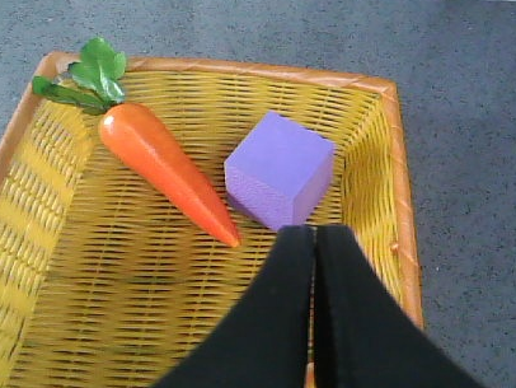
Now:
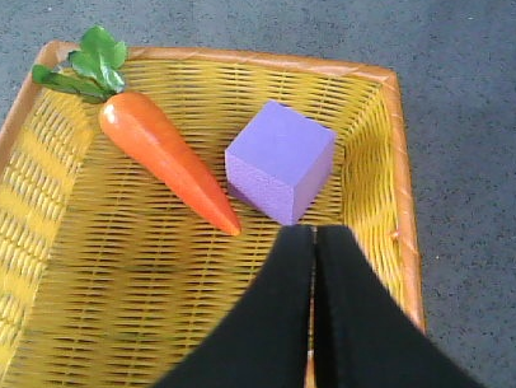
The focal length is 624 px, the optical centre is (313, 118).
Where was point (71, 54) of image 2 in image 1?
[71, 65]
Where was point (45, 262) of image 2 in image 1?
[44, 274]
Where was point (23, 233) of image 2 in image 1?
[22, 244]
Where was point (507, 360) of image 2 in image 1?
[508, 373]
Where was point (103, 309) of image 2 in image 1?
[102, 321]
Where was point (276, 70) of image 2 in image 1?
[275, 81]
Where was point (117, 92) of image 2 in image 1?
[117, 103]
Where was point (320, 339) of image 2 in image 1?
on the gripper
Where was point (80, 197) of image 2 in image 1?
[79, 209]
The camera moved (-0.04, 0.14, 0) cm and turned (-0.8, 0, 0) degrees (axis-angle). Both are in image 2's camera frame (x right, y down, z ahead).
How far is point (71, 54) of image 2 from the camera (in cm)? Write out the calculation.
Same point in image 1: (71, 65)
Lens distortion: small
Without the rotation = (71, 65) rotated by (0.8, 0, 0) degrees = (71, 56)
Shift in y = 56 - 54 = 2 px, too small to triangulate
Depth ≈ 48.7 cm
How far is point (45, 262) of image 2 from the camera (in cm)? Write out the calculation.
Same point in image 1: (44, 274)
Lens distortion: small
Without the rotation = (44, 274) rotated by (0.8, 0, 0) degrees = (45, 265)
Shift in y = 265 - 262 = 3 px, too small to triangulate
Depth ≈ 44.3 cm
